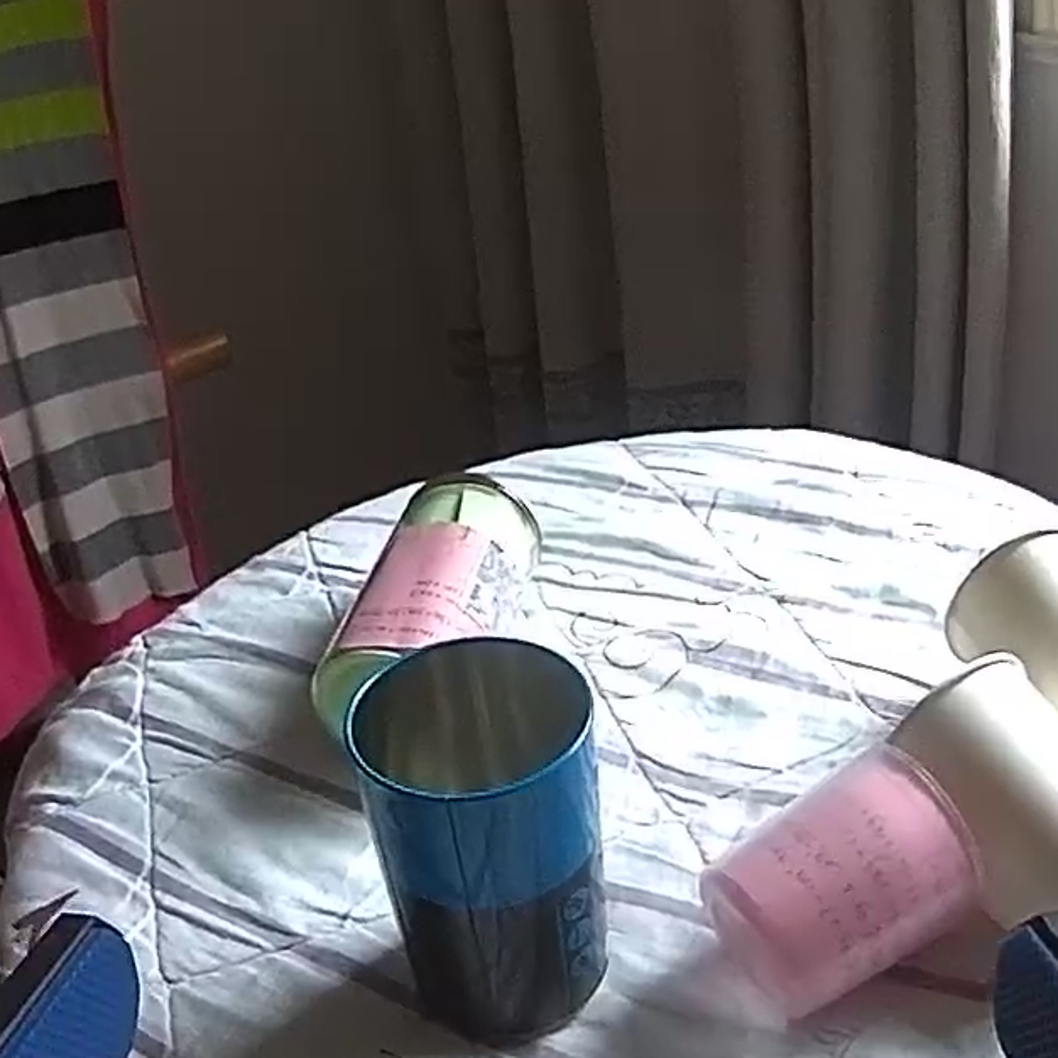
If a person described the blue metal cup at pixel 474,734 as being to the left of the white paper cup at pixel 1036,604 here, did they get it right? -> Yes.
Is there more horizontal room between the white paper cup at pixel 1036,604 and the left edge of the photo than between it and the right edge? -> Yes.
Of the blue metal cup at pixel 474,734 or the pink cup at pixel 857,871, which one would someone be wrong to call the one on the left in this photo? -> The pink cup.
